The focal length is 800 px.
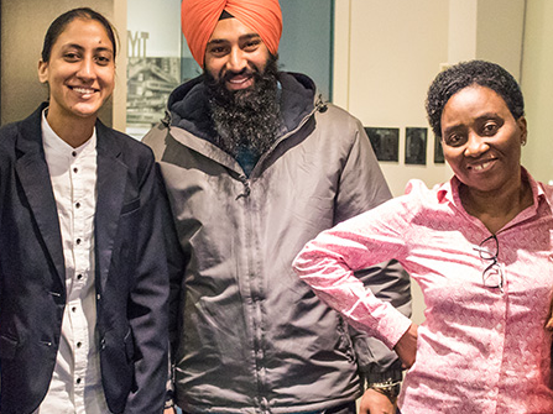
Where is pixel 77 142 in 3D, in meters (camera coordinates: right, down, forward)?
(-0.53, -0.17, 2.12)

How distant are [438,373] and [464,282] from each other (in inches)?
8.3

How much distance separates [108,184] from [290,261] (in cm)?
50

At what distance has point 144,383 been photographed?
6.60ft

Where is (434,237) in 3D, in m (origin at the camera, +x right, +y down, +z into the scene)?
(0.36, 0.07, 1.84)

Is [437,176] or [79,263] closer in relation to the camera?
[79,263]

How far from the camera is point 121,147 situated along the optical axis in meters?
2.12

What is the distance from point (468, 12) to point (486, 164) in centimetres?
213

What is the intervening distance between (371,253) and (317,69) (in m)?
2.60

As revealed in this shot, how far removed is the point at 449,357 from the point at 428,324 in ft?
0.33

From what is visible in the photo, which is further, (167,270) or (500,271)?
(167,270)

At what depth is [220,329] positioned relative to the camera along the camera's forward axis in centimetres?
205

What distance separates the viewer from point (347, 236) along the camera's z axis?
6.34 ft

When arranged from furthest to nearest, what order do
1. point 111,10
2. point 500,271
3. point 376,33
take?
point 376,33 > point 111,10 > point 500,271

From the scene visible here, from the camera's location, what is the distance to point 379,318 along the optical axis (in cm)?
192

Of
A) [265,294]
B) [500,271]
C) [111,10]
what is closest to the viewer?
[500,271]

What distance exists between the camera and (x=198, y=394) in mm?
2044

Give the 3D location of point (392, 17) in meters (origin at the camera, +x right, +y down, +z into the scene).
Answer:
(0.59, -0.96, 4.12)

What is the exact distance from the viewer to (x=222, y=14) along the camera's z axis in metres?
2.24

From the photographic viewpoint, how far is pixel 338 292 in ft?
6.29

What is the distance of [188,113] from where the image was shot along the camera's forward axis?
87.9 inches

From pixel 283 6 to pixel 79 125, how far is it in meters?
2.56

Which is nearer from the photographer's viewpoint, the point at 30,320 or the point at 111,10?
the point at 30,320
